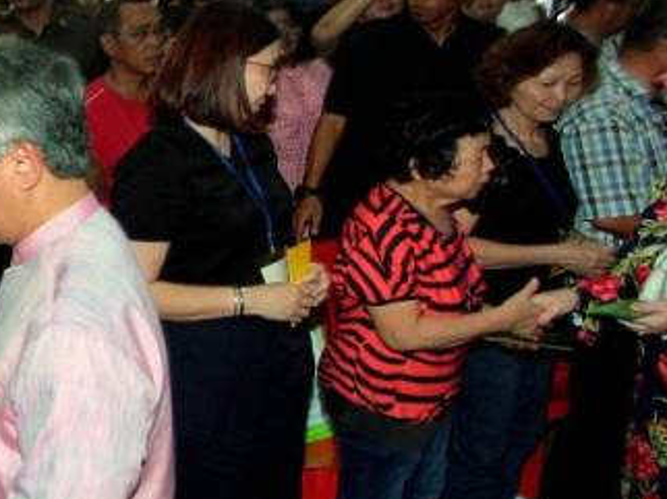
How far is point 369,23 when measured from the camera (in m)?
4.33

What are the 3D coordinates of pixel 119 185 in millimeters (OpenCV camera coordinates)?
(-471, -142, 2505)

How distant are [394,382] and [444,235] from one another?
1.27ft

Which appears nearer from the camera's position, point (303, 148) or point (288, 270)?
point (288, 270)

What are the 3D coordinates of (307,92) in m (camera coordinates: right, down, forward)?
(-0.11, -0.67, 4.97)

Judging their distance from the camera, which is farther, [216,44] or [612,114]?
[612,114]

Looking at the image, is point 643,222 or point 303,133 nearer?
point 643,222

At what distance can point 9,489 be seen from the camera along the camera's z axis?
5.09ft

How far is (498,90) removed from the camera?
331 centimetres

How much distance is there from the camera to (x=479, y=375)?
3.45m

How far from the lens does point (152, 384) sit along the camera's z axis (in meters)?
1.56

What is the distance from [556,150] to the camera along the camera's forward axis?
3397 mm

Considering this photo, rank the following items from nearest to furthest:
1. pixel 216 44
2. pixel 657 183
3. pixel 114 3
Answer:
pixel 216 44
pixel 657 183
pixel 114 3

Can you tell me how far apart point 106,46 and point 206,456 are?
1.87 metres

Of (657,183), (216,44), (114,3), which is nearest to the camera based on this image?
(216,44)

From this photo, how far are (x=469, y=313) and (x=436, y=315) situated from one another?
4.4 inches

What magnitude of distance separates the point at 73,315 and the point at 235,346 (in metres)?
1.13

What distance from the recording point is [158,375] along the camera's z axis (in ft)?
5.28

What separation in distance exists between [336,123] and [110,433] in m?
2.90

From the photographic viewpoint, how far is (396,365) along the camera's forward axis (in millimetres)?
2884

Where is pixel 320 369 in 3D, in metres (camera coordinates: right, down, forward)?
(-0.04, 0.32, 3.10)

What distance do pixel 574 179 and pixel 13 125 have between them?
2.18 metres

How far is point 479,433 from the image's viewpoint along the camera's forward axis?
11.5 ft
